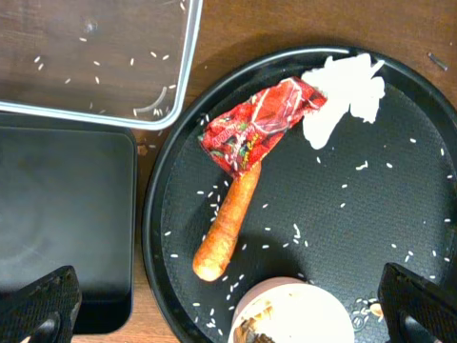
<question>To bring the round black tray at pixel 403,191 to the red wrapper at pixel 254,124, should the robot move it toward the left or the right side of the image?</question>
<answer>left</answer>
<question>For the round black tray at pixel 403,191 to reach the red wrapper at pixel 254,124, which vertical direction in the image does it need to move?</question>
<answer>up</answer>
